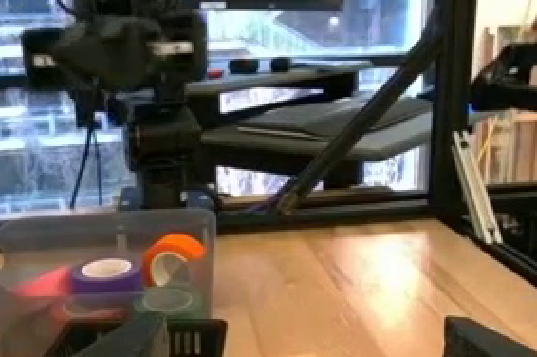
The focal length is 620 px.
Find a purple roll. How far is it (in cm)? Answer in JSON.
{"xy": [105, 276], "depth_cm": 51.4}
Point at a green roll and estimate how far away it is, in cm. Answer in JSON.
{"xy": [175, 300], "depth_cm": 52.0}
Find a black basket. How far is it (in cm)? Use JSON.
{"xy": [196, 335], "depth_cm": 42.8}
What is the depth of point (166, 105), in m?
0.707
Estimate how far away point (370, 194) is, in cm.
84.3
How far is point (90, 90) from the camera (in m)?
0.566
